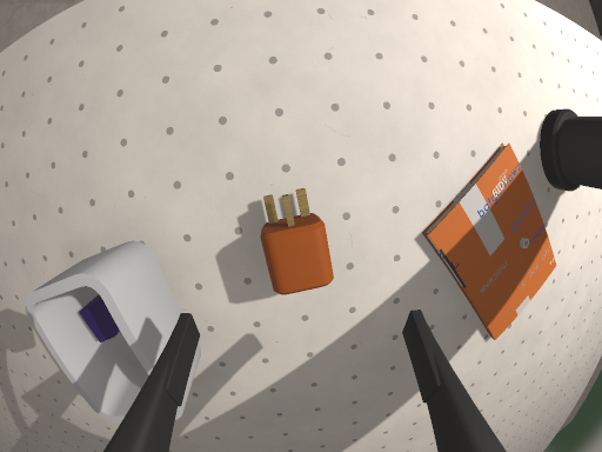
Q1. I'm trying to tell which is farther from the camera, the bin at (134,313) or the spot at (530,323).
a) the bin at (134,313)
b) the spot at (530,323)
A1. b

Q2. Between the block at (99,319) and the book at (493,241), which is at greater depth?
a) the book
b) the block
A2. a

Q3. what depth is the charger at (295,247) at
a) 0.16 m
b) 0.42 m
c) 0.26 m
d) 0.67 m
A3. a

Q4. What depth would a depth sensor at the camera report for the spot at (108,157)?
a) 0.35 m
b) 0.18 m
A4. b

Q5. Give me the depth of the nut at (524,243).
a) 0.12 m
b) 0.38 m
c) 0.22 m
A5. c

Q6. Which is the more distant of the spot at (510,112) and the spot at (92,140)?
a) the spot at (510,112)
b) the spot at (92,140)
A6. a

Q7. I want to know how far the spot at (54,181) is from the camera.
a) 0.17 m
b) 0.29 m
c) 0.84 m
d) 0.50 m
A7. a

